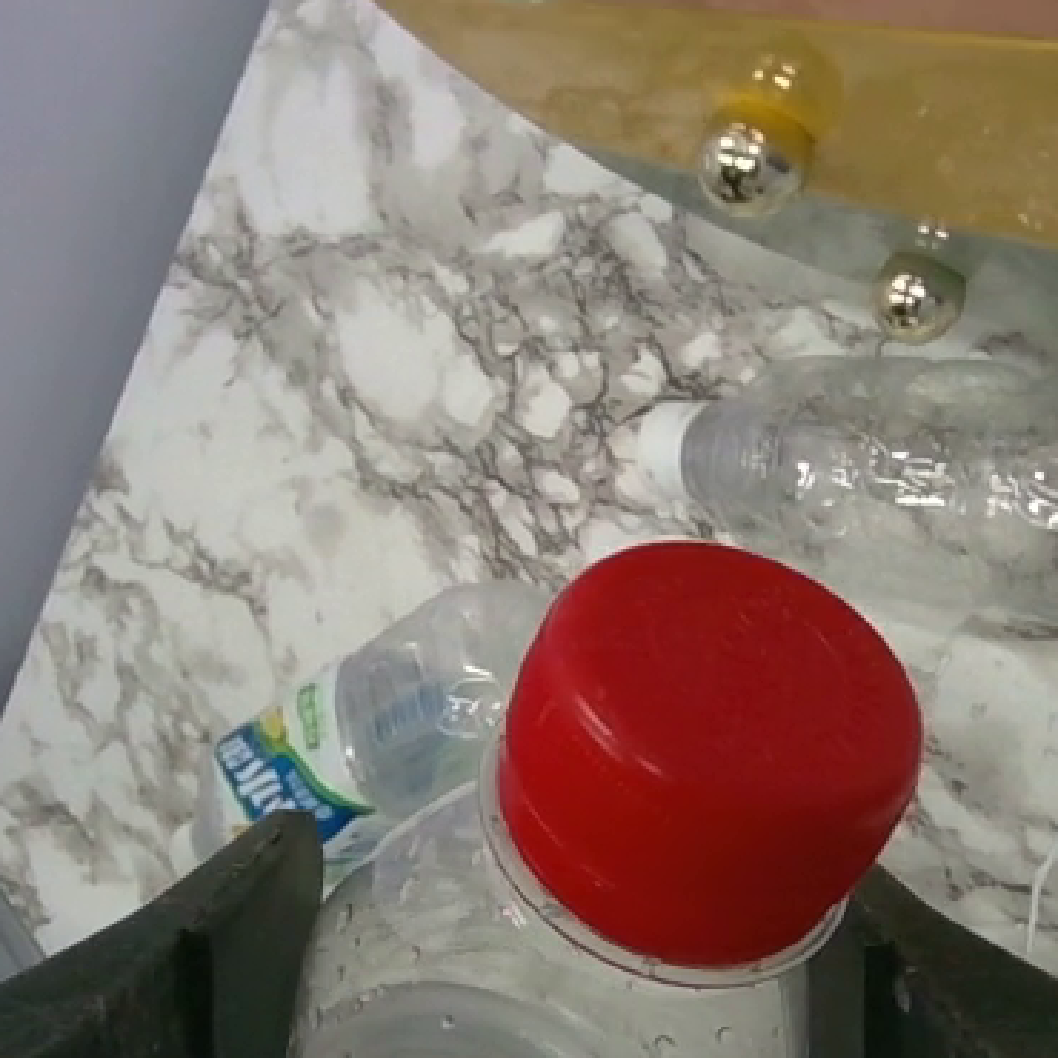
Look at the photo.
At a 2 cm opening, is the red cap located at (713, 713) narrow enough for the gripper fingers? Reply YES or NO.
NO
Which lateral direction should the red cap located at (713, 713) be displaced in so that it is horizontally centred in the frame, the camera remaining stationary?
left
